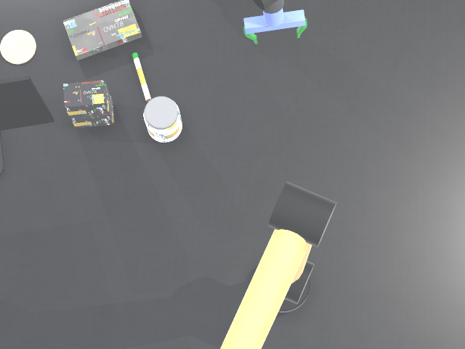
The camera depth at the point at x=17, y=63 is two hundred ninety-nine centimetres.
Along the camera's viewing axis, the point at x=78, y=200 is two hundred ninety centimetres out.
From the viewpoint of this photo, the jar @ x=163, y=119 is two hundred eighty-two centimetres away.
The depth of the coaster @ x=18, y=46 is three hundred centimetres.
The estimated depth of the box @ x=89, y=104 from the camera is two hundred seventy-eight centimetres.
The camera's distance to the marker @ x=141, y=77 comes out to two hundred ninety-six centimetres.
distance from the jar @ x=163, y=119 to the marker @ x=141, y=77 is roughly nineteen centimetres
